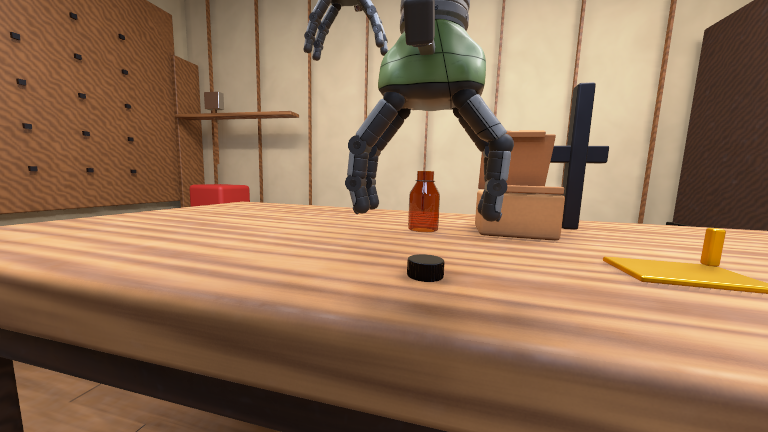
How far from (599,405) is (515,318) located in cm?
7.0

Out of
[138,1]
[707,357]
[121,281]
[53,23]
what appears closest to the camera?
[707,357]

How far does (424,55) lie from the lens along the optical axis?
0.733ft

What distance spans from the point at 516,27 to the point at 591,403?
255.0 centimetres

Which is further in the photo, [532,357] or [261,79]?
[261,79]

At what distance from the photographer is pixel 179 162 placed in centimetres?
262.5

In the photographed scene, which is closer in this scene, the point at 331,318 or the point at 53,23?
the point at 331,318

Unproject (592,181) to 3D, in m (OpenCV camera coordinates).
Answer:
(1.528, -0.253, 2.072)

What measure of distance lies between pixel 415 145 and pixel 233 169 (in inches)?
71.09

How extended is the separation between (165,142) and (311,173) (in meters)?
1.317

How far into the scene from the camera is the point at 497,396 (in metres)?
0.194

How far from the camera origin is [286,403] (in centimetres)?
28.8

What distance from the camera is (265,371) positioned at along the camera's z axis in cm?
23.9

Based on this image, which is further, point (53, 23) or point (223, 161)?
point (223, 161)

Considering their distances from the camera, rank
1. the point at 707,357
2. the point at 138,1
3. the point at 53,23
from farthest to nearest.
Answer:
the point at 138,1 → the point at 53,23 → the point at 707,357

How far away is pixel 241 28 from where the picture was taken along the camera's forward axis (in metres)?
2.583

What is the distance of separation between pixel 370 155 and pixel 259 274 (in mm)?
181

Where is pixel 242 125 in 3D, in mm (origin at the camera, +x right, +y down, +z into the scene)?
(-1354, -866, 2704)

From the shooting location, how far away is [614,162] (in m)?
2.025

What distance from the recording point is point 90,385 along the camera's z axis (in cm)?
115.0

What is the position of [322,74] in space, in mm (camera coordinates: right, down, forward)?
(-534, -1229, 2456)

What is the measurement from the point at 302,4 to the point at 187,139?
1.611 metres

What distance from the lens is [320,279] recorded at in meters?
0.306
